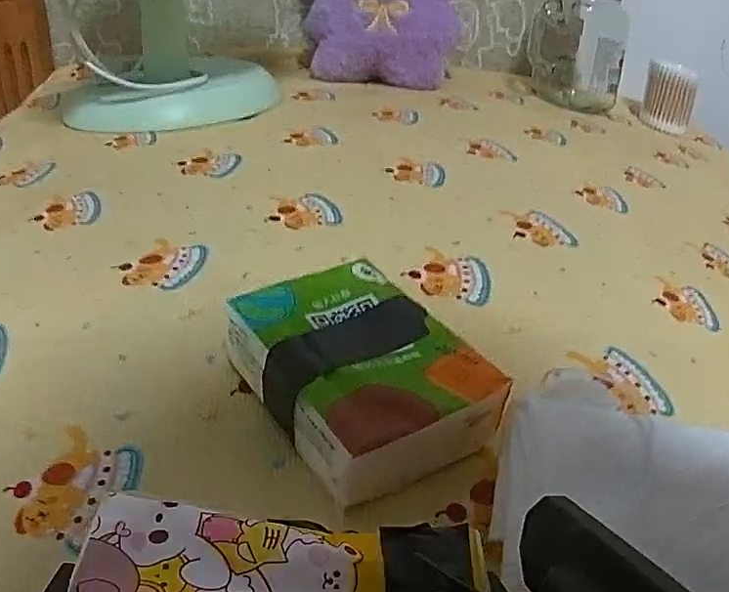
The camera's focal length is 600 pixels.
At what distance from the camera does the surface at (578, 77) appear? -> 20.9 inches
At what distance from the camera does the surface at (421, 466) appear? -> 6.0 inches
At what distance from the camera does the surface at (259, 4) appear? -> 22.5 inches
At what distance from the camera does the surface at (283, 83) appear? -> 20.0 inches
At what distance from the camera does the surface at (298, 426) appear? -> 6.1 inches
At what distance from the camera does the surface at (401, 564) appear? -> 3.8 inches
Estimate depth: the surface at (269, 320). -> 6.8 inches
Please give distance of the surface at (283, 83) from the surface at (421, 466). -> 17.0 inches
